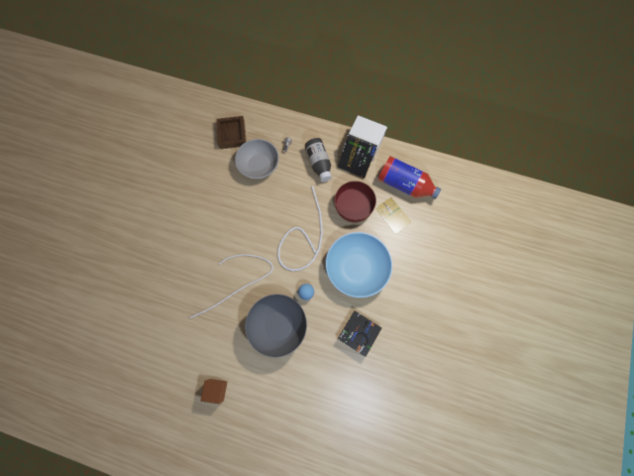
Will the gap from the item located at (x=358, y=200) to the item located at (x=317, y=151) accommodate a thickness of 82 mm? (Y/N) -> N.
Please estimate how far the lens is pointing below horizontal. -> 74 deg.
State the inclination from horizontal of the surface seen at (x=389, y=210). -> 0 deg.
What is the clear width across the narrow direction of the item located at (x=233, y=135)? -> 57 mm.
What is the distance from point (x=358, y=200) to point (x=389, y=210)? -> 87 mm.
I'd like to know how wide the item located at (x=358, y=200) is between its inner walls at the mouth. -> 102 mm.
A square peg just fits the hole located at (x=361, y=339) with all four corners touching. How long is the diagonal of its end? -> 31 mm.
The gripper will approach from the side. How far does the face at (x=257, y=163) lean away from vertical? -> 90 deg.
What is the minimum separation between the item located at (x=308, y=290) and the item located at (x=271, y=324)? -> 19 mm.
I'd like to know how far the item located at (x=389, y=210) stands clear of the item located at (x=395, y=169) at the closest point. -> 26 mm.
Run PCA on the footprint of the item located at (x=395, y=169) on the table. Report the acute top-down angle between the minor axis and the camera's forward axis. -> 29 deg.
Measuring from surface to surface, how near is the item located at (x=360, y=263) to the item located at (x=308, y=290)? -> 46 mm.
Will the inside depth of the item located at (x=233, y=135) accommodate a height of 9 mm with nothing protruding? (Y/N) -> Y.
